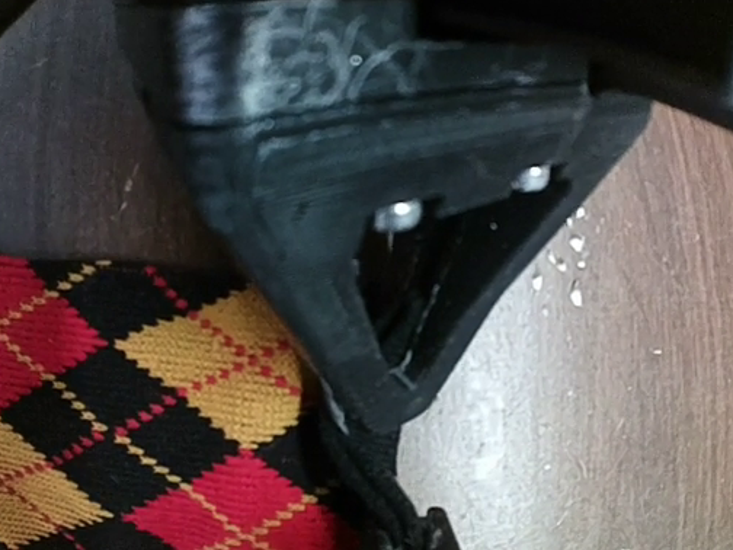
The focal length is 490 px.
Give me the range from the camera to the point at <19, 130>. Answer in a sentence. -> I'd say 10.0 centimetres.
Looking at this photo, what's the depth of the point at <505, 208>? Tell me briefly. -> 8.0 centimetres.
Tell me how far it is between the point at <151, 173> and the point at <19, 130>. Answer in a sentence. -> That's roughly 4.1 centimetres.
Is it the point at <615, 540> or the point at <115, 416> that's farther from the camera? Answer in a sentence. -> The point at <615, 540> is the more distant one.
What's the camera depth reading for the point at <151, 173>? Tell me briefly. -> Around 10.6 centimetres.
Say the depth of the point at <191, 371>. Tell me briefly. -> Looks like 9.6 centimetres.
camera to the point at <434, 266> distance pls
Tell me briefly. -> Looks like 9.1 centimetres.
